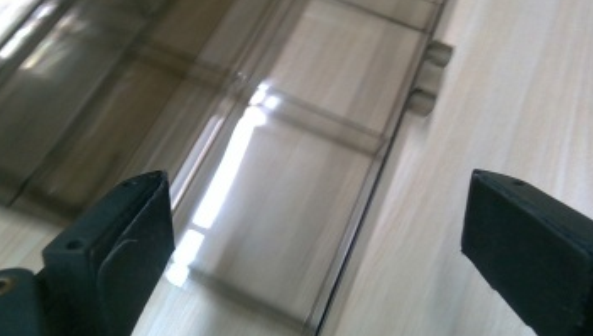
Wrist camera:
Need depth of point <112, 80> from the camera.
roughly 16.5cm
What's the camera's distance to point <282, 41>?
roughly 17.7cm
What's the depth to point <12, 81>?
roughly 16.3cm
Where along the depth axis is point <313, 119>, counting from the camera?
roughly 16.3cm
Point <65, 144> — depth?
roughly 15.4cm
In this picture, how far from the camera is point <544, 257>?
roughly 7.4cm
